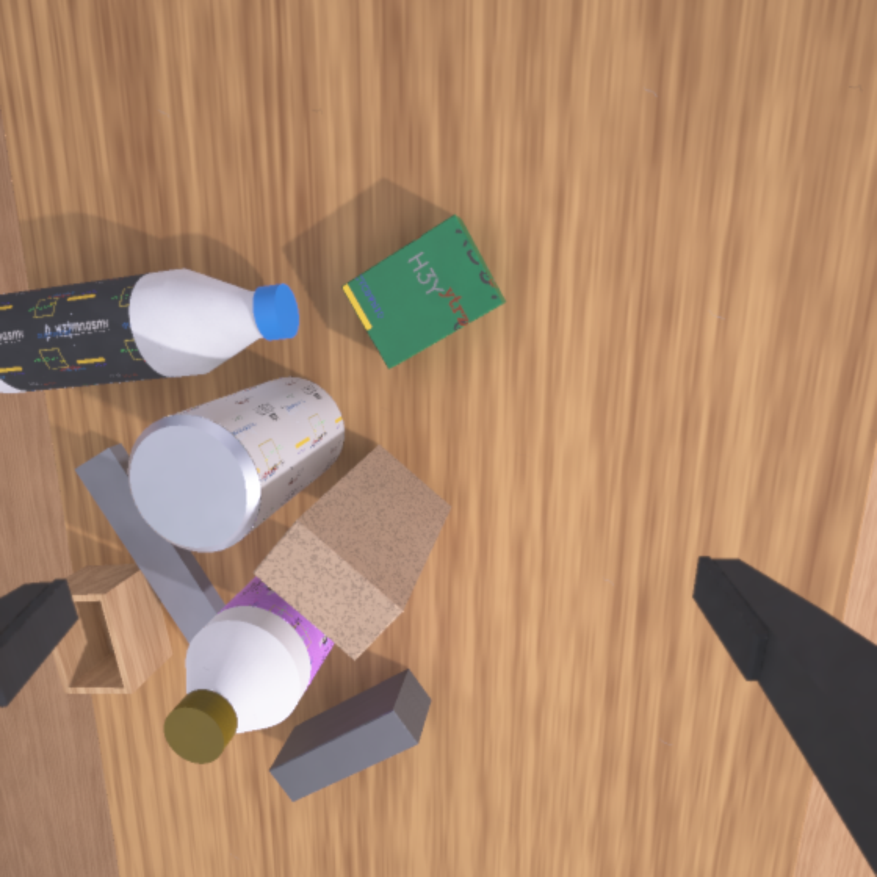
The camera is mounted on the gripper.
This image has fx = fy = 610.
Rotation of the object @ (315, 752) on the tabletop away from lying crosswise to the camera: 35 degrees
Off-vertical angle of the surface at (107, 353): 68 degrees
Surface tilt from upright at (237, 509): 89 degrees
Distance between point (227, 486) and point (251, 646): 8.9 cm
